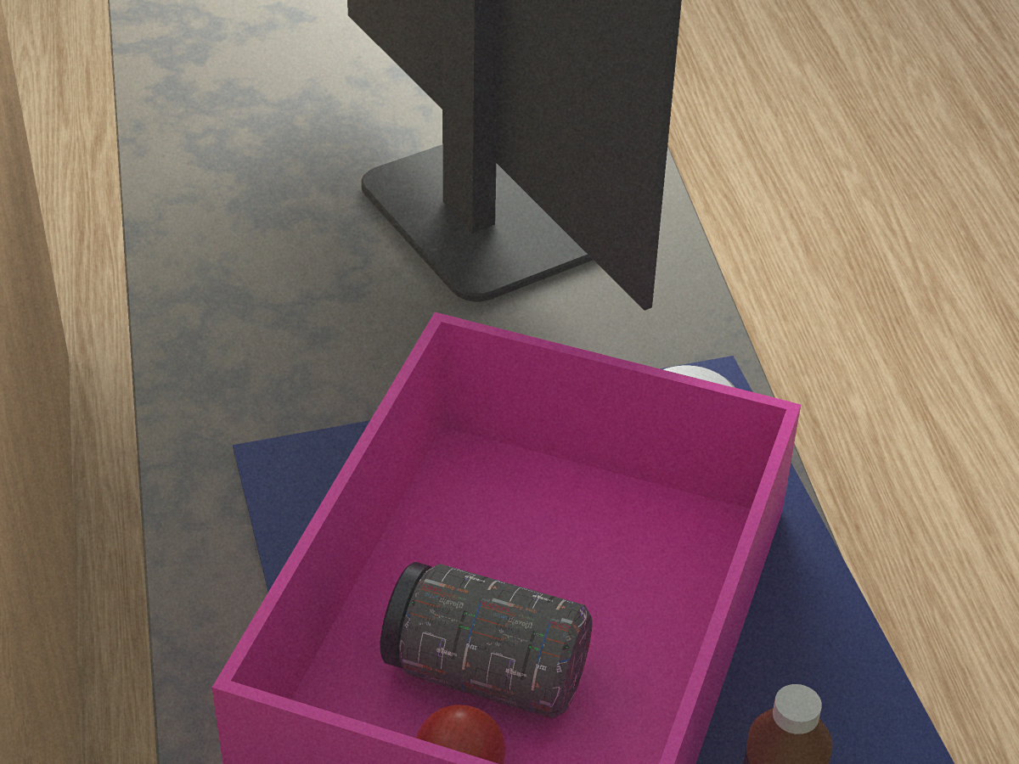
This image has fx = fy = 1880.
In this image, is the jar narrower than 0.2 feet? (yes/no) No.
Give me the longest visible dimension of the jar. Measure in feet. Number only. 0.5
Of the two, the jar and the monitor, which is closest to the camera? jar
